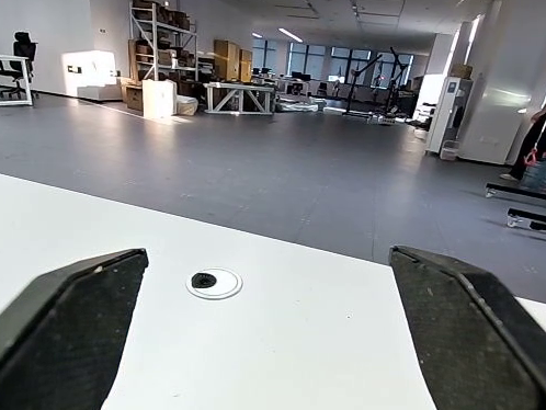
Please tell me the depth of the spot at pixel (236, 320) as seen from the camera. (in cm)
Approximately 29.7cm.
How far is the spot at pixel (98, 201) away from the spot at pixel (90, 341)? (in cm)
approx 50.3cm
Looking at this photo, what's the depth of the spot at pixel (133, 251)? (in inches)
3.7in.
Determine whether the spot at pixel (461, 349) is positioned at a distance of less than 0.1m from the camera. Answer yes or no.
yes
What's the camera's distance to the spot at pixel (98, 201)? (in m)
That's 0.512m.
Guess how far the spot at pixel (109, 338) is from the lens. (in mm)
Roughly 75mm from the viewpoint.
